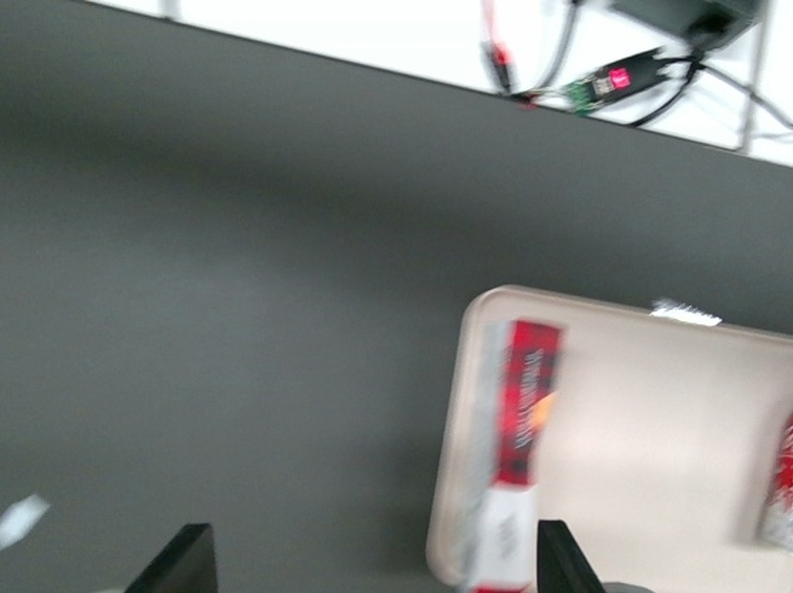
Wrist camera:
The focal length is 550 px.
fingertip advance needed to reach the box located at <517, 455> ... 0.22 m.
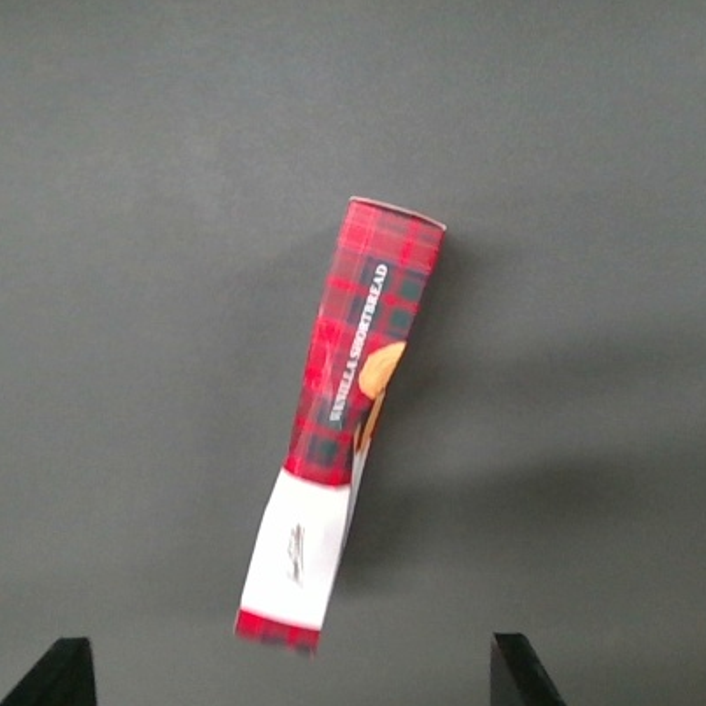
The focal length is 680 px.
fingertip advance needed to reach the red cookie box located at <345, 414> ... 0.13 m.
